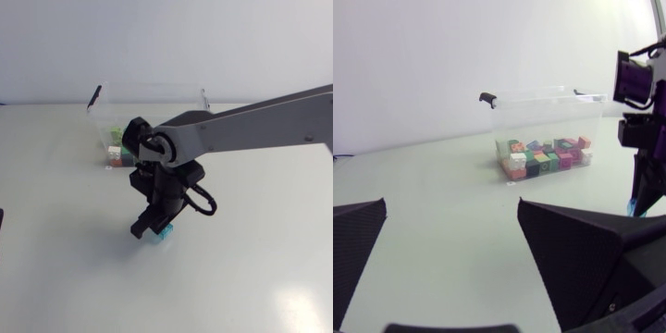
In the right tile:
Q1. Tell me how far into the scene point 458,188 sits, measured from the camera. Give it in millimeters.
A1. Depth: 448 mm.

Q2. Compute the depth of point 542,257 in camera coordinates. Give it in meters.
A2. Point 542,257 sits about 0.088 m away.

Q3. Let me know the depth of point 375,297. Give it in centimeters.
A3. Around 19.9 cm.

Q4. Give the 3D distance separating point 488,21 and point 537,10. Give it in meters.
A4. About 0.225 m apart.

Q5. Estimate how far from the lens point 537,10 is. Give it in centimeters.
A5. 66.7 cm.

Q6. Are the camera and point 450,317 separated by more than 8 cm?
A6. yes

